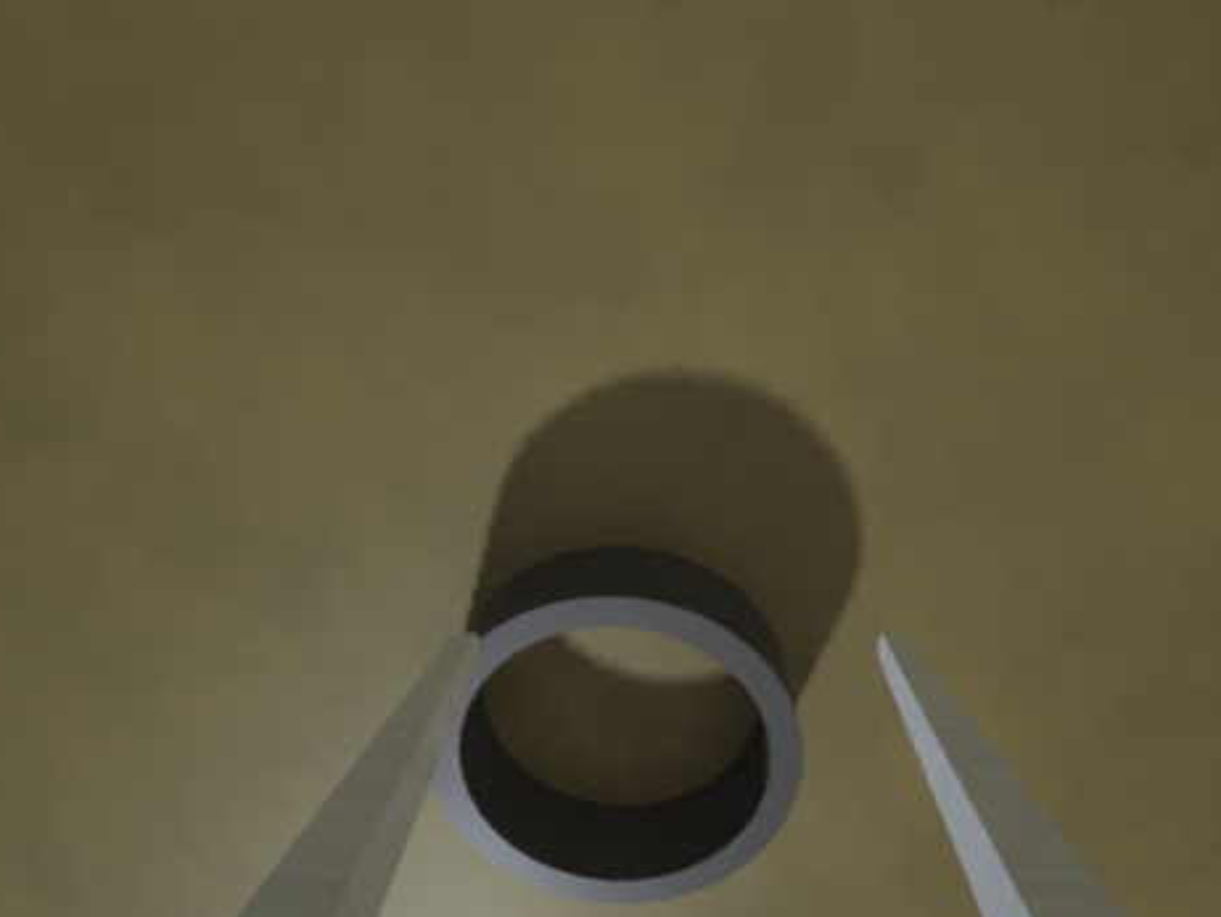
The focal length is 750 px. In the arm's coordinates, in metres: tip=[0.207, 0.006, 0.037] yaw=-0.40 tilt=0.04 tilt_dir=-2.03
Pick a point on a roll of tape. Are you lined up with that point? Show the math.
Roll of tape: at (606, 833)
Going straight down, the gripper lands at: (677, 503)
Gap right in the picture ≈ -0.020 m
Gap up in the picture ≈ -0.095 m
Picture right, in the arm's axes = (cos(yaw), sin(yaw)) = (cos(-0.40), sin(-0.40)) = (0.921, -0.389)
Picture up, in the arm's axes = (-sin(yaw), cos(yaw)) = (0.389, 0.921)
Move = gap right · picture right + gap up · picture up = -0.020 · (0.921, -0.389) + (-0.095) · (0.389, 0.921) = (-0.055, -0.080) m
Target = tip + move = (0.207, 0.006) + (-0.055, -0.080) = (0.152, -0.074) m
Length of the move = √((-0.055)² + (-0.080)²) = 0.097 m
Lined up (within 0.02 m)? 0.097 ≥ 0.02, so no
